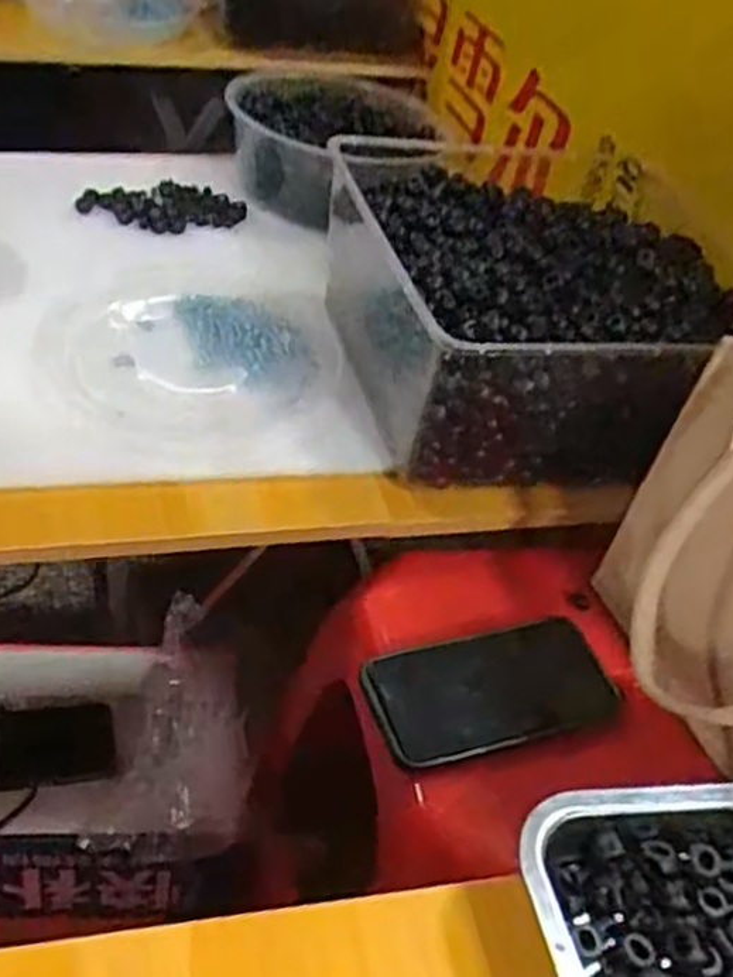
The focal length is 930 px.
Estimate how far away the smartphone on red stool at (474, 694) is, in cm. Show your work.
Edges: (374, 721), (598, 662)
Physical size across the line of sight: about 14.8 cm
Size in the image = sqrt((598 - 374)^2 + (721 - 662)^2) = 232 px
Distance = focal length * physical size / size in the image = 930 * 14.8 / 232 = 59.3 cm
